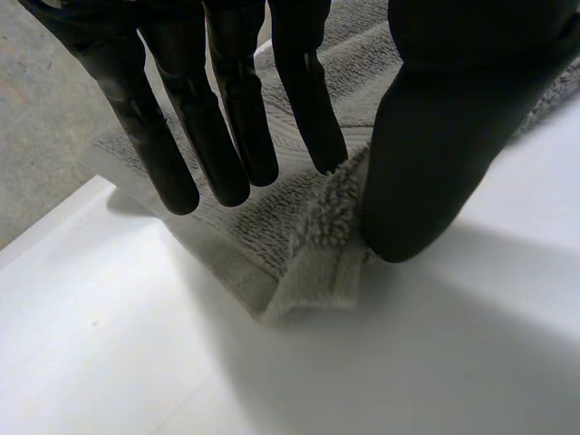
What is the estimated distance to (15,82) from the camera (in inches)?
19.29

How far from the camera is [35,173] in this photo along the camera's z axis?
1.737 ft

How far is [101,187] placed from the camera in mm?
499

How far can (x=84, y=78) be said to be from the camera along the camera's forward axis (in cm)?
52.8

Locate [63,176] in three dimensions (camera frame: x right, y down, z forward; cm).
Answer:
(-35.3, -6.9, 54.8)

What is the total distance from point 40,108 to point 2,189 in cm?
13.1

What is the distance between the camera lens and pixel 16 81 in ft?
1.608

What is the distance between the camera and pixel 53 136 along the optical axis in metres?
0.527

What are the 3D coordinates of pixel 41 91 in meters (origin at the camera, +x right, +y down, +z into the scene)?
(-0.359, -0.186, 0.506)

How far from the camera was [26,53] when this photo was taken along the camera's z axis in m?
0.488

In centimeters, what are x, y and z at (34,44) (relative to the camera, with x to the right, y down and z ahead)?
(-35.5, -24.4, 49.0)

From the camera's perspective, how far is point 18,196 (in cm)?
52.6

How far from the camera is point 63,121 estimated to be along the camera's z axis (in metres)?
0.530
